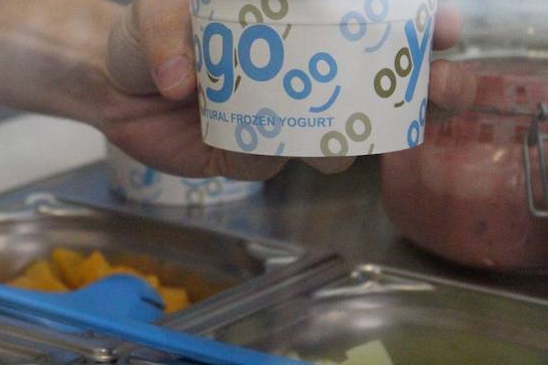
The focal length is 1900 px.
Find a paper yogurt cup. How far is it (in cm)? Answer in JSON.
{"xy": [313, 65], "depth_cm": 62.2}
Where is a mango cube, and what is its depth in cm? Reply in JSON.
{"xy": [40, 278], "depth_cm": 83.8}
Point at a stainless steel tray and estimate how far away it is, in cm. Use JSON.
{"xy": [101, 232], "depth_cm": 86.3}
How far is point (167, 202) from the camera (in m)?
0.86
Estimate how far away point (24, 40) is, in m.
0.89
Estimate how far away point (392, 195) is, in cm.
74.9
